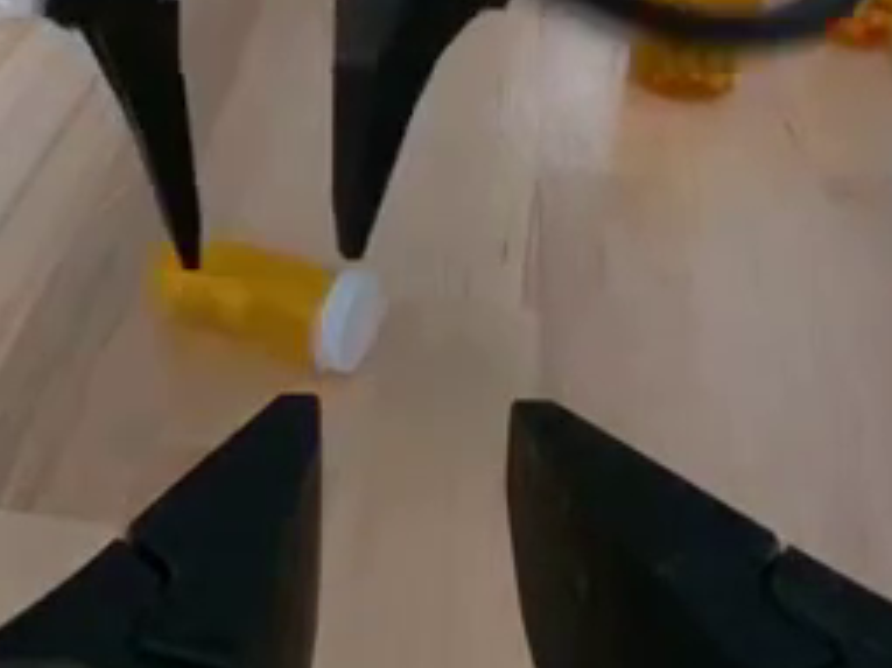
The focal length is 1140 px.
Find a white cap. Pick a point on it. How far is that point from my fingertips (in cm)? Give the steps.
Where the fingertips would meet: at (434, 465), depth ≈ 11.0 cm
White cap: at (348, 320), depth ≈ 29.4 cm
Ahead = object depth - fingertip depth = 29.4 - 11.0 = 18.4 cm
Right of the fingertips ≈ -0.5 cm
Down from the fingertips ≈ -0.5 cm
Straight-line distance = sqrt(ahead^2 + right^2 + down^2) = sqrt(18.4^2 + (-0.5)^2 + (-0.5)^2) = 18.4 cm
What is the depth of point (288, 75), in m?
0.43
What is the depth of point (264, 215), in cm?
35.9
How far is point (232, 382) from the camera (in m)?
0.30
